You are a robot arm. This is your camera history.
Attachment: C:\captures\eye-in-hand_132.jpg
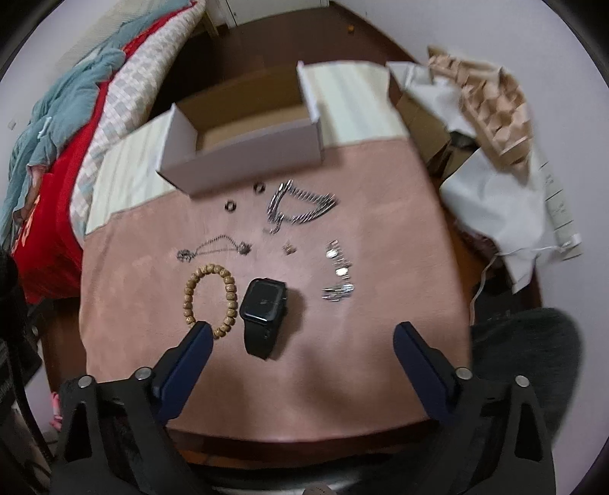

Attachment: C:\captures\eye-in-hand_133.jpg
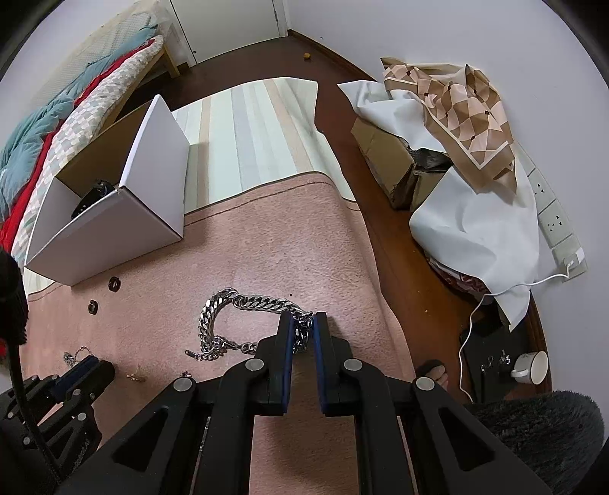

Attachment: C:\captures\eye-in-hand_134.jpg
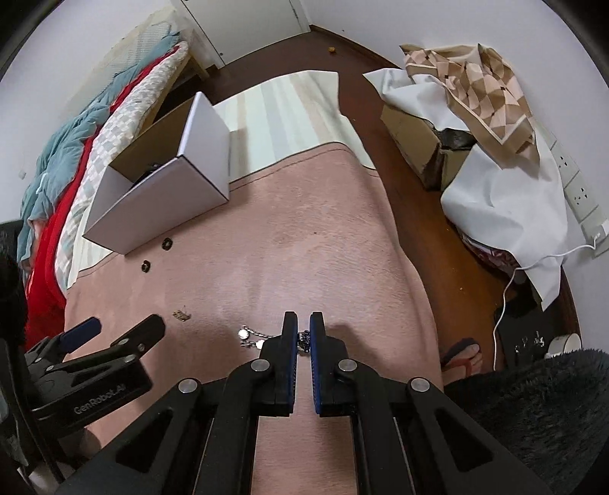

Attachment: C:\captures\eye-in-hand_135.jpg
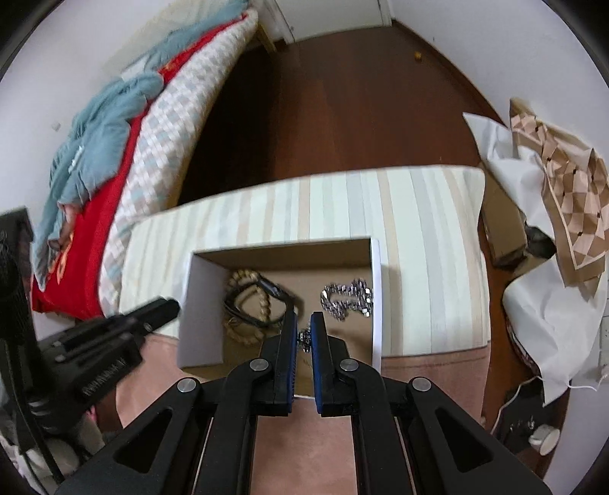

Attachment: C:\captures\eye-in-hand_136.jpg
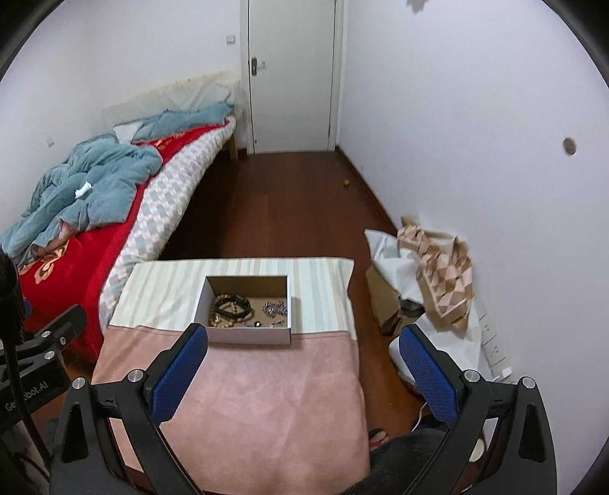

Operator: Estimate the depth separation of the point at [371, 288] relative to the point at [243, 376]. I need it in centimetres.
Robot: 58.0
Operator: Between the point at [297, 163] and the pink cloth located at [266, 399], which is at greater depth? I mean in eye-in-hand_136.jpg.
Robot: point at [297, 163]
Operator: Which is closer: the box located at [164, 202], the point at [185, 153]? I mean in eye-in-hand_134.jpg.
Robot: point at [185, 153]
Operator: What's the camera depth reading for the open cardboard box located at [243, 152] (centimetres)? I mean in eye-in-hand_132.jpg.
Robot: 22.0
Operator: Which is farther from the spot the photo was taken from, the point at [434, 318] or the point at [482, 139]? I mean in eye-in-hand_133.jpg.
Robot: point at [434, 318]
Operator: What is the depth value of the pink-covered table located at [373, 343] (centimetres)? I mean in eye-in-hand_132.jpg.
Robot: 21.0
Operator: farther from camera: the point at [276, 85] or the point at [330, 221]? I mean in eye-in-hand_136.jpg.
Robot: point at [276, 85]
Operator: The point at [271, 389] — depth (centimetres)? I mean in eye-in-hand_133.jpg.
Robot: 7.2
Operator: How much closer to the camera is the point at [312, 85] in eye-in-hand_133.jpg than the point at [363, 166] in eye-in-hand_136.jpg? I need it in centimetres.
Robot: 144.9
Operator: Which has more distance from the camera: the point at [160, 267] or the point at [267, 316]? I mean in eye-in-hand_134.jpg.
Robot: point at [160, 267]
